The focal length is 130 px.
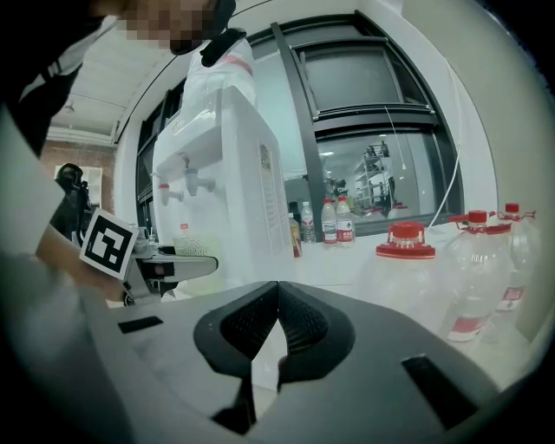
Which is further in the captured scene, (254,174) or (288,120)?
(288,120)

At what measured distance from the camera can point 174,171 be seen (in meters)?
0.275

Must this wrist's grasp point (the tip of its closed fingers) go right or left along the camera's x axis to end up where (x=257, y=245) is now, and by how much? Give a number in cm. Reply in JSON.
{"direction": "left", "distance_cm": 3.2}

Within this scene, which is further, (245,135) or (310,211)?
(310,211)

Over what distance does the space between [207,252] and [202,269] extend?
0.048 metres

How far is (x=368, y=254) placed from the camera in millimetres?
430

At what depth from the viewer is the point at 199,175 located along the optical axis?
256 millimetres

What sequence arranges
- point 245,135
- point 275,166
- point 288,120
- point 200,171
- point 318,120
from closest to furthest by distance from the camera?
point 245,135
point 200,171
point 275,166
point 318,120
point 288,120

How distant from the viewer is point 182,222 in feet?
0.922

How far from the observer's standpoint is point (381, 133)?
25.69 inches

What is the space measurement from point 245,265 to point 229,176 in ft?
0.484

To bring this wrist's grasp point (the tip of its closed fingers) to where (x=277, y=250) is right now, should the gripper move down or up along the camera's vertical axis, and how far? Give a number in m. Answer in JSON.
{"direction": "down", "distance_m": 0.026}

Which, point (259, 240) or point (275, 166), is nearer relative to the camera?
point (259, 240)

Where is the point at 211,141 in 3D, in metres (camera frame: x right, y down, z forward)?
(-0.132, -0.149, 0.217)

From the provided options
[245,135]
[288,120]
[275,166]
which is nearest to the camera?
[245,135]

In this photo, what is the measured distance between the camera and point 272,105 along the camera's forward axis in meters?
0.792

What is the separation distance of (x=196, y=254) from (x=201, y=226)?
0.251 feet

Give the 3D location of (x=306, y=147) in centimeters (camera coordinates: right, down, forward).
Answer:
(15.6, -39.7, 67.8)

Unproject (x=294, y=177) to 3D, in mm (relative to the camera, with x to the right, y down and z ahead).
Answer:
(102, -267, 830)

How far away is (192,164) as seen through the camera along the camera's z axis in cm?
25.8

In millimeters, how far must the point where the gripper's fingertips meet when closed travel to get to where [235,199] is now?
139

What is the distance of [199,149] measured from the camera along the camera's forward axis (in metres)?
0.232

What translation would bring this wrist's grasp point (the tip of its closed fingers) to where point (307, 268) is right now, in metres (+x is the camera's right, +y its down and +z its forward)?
(0.107, 0.123, 0.330)

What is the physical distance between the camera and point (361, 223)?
0.792 m

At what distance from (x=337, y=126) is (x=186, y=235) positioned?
87.7cm

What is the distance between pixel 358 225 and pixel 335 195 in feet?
0.903

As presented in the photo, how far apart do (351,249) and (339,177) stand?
57.7cm
